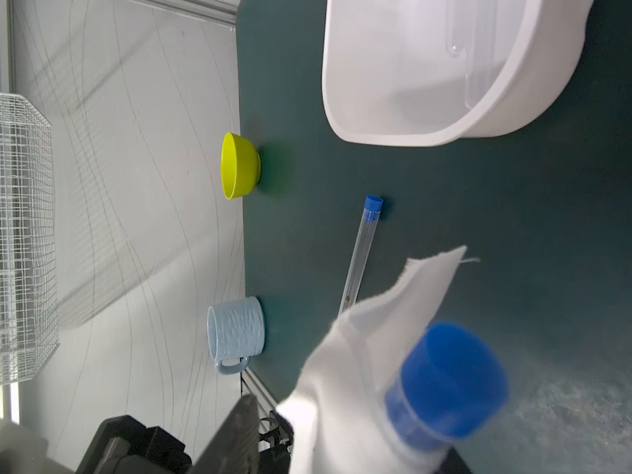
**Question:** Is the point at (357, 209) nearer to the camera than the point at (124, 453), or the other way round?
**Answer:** point at (124, 453)

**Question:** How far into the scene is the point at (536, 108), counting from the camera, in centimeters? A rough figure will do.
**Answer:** 16

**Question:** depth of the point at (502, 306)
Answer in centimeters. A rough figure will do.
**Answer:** 20

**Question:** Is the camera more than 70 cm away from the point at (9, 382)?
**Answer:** No

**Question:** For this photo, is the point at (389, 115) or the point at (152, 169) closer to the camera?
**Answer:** point at (389, 115)

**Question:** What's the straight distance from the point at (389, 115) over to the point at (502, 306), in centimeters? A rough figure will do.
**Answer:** 15

